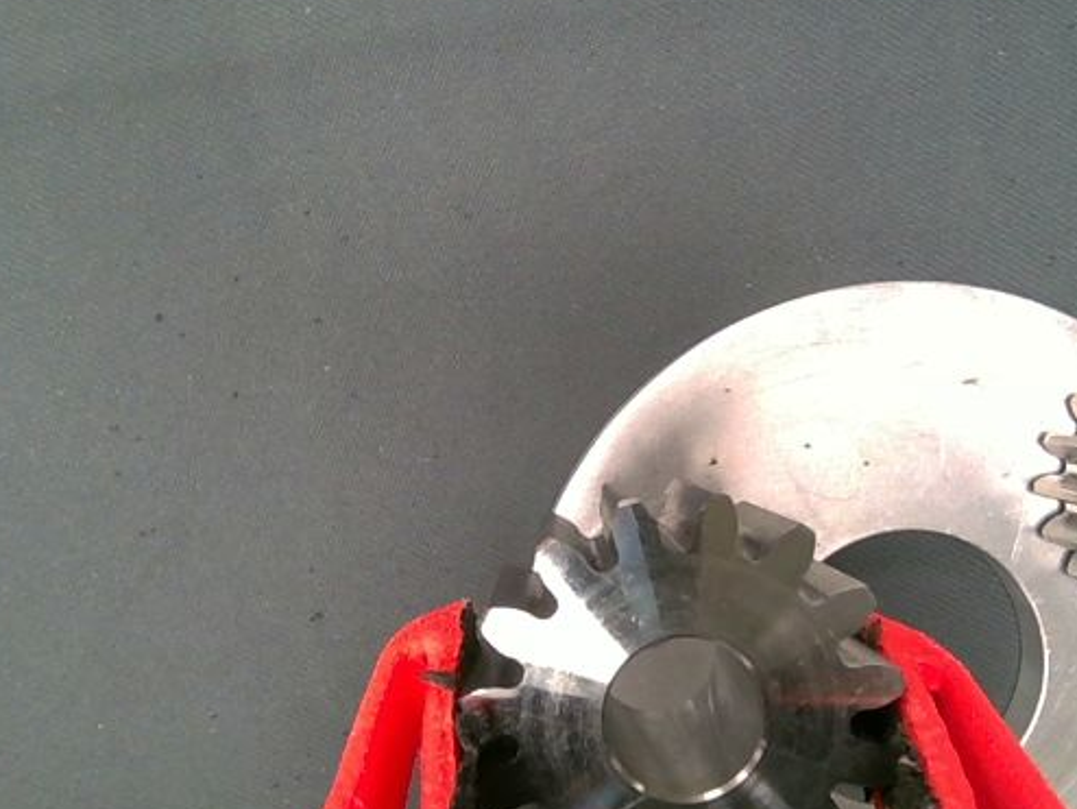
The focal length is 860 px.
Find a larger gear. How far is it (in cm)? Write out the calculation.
Location: (672, 681)
Edges: (508, 769), (861, 644)
Span in pixels = √((861 - 508)² + (769 - 644)²) = 374 px
Real span ≈ 3.6 cm
Depth = focal length × real span / span in pixels = 860 × 3.6 / 374 = 8.3 cm
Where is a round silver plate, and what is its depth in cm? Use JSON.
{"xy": [881, 408], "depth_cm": 15.0}
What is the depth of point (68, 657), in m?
0.15
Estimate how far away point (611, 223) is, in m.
0.15
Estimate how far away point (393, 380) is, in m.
0.15
